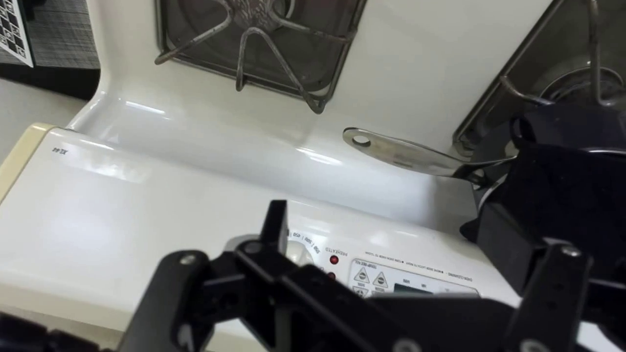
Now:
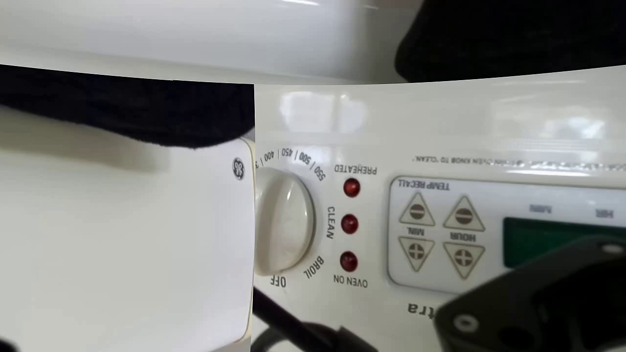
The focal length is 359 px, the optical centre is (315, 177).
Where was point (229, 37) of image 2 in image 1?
[369, 197]
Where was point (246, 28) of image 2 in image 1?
[377, 194]
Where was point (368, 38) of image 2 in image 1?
[437, 209]
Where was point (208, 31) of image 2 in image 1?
[359, 193]
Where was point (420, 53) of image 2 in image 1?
[477, 231]
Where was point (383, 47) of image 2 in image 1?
[444, 214]
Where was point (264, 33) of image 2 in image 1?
[385, 198]
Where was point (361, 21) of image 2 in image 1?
[433, 199]
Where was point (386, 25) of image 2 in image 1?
[446, 203]
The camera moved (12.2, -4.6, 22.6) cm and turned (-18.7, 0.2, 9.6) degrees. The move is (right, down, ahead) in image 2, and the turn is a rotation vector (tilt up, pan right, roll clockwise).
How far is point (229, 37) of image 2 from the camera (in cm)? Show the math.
In image 1: (369, 197)
Lens distortion: small
With the camera's turn undone = (369, 197) rotated by (18.7, -0.2, -9.6) degrees = (362, 68)
Shift in x = 362 - 229 = 133 px
Pixels from centre = 362 - 315 = 47 px
Depth = (focal length · move right - pixels from centre · move ahead) / shift = (359 · 12.2 - 47 · 22.6) / 133 = (4379.8 - 1062.2) / 133 = 3317.6 / 133 = 24.9 cm
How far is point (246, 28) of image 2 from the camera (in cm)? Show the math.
In image 1: (377, 194)
Lens distortion: small
With the camera's turn undone = (377, 194) rotated by (18.7, -0.2, -9.6) degrees = (370, 63)
Shift in x = 370 - 246 = 124 px
Pixels from centre = 370 - 315 = 55 px
Depth = (focal length · move right - pixels from centre · move ahead) / shift = (359 · 12.2 - 55 · 22.6) / 124 = (4379.8 - 1243) / 124 = 3136.8 / 124 = 25.3 cm
